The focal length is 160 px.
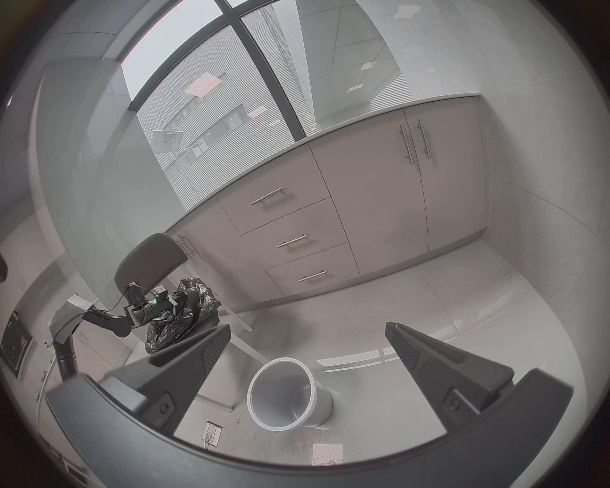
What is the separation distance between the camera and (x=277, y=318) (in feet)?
3.211

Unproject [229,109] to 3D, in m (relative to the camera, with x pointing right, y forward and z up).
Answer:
(-0.493, 0.838, 0.892)

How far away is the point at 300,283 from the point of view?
888 millimetres

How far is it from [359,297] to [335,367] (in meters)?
0.388

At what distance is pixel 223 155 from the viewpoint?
3.391 ft

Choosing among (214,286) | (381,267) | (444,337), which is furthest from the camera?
(214,286)

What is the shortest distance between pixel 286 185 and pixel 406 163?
47.3 centimetres

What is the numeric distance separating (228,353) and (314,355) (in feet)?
1.932

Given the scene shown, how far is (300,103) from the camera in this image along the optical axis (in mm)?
833

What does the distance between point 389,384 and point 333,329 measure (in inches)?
14.46

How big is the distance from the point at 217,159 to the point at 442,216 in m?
1.440

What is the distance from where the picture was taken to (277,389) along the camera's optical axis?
0.485 metres

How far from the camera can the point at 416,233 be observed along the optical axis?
2.216ft

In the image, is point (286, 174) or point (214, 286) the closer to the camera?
point (286, 174)

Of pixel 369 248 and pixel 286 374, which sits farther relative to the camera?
pixel 369 248

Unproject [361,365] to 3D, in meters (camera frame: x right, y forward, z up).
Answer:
(0.232, 0.554, -0.489)

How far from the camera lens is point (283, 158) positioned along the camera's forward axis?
563mm

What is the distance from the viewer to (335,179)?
1.940 ft

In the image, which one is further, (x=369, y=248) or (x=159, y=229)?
(x=159, y=229)

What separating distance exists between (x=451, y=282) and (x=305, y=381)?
805 mm

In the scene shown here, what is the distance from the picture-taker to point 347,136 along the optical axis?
505 millimetres

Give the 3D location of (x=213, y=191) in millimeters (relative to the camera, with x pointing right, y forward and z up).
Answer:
(-394, 645, 229)

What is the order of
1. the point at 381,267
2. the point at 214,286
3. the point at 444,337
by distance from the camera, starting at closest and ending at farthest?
1. the point at 444,337
2. the point at 381,267
3. the point at 214,286
